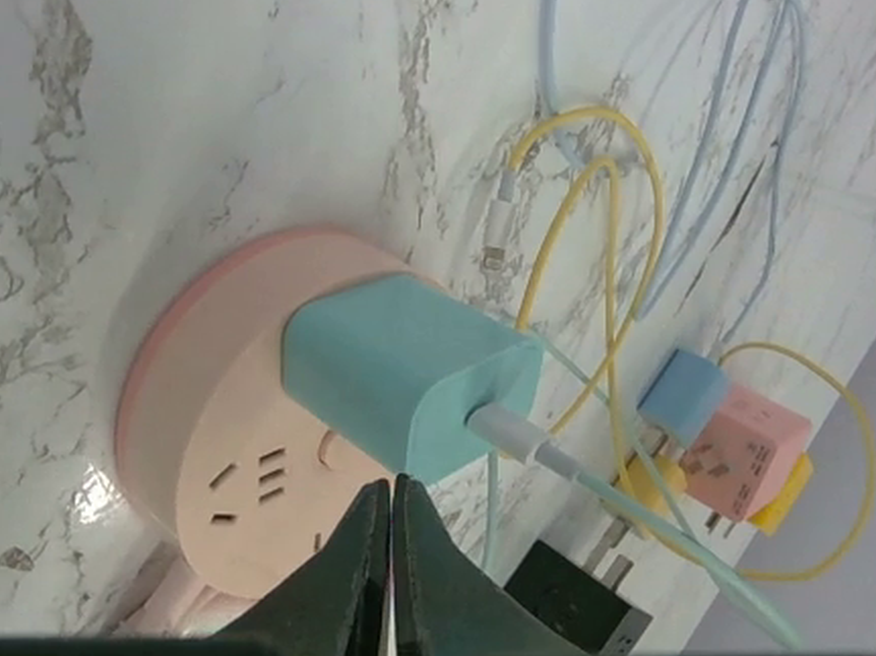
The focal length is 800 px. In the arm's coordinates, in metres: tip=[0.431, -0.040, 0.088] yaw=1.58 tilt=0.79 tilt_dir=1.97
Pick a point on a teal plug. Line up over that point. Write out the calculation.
Teal plug: at (389, 358)
Spot straight below the gripper: (238, 384)
Gap right in the picture ≈ 0.018 m
Gap up in the picture ≈ 0.014 m
Picture right, in the arm's axes = (cos(yaw), sin(yaw)) = (cos(1.58), sin(1.58)) = (-0.009, 1.000)
Picture up, in the arm's axes = (-sin(yaw), cos(yaw)) = (-1.000, -0.009)
Move = gap right * picture right + gap up * picture up = 0.018 * (-0.009, 1.000) + 0.014 * (-1.000, -0.009) = (-0.014, 0.018) m
New position = tip + move = (0.431, -0.040) + (-0.014, 0.018) = (0.417, -0.022) m
Distance to move = sqrt((-0.014)^2 + 0.018^2) = 0.023 m
Lined up to begin with (within 0.02 m)? 0.023 >= 0.02, so no
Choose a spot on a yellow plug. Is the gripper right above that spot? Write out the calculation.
Yellow plug: at (645, 482)
Spot straight below the gripper: (238, 384)
Gap right in the picture ≈ 0.264 m
Gap up in the picture ≈ -0.202 m
Picture right, in the arm's axes = (cos(yaw), sin(yaw)) = (cos(1.58), sin(1.58)) = (-0.009, 1.000)
Picture up, in the arm's axes = (-sin(yaw), cos(yaw)) = (-1.000, -0.009)
Move = gap right * picture right + gap up * picture up = 0.264 * (-0.009, 1.000) + (-0.202) * (-1.000, -0.009) = (0.200, 0.266) m
New position = tip + move = (0.431, -0.040) + (0.200, 0.266) = (0.631, 0.226) m
Distance to move = sqrt(0.200^2 + 0.266^2) = 0.333 m
Lined up (within 0.02 m)? 0.333 >= 0.02, so no
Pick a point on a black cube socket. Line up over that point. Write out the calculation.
Black cube socket: at (555, 592)
Spot straight below the gripper: (238, 384)
Gap right in the picture ≈ 0.176 m
Gap up in the picture ≈ -0.220 m
Picture right, in the arm's axes = (cos(yaw), sin(yaw)) = (cos(1.58), sin(1.58)) = (-0.009, 1.000)
Picture up, in the arm's axes = (-sin(yaw), cos(yaw)) = (-1.000, -0.009)
Move = gap right * picture right + gap up * picture up = 0.176 * (-0.009, 1.000) + (-0.220) * (-1.000, -0.009) = (0.218, 0.178) m
New position = tip + move = (0.431, -0.040) + (0.218, 0.178) = (0.649, 0.138) m
Distance to move = sqrt(0.218^2 + 0.178^2) = 0.281 m
Lined up to begin with (within 0.02 m)? 0.281 >= 0.02, so no
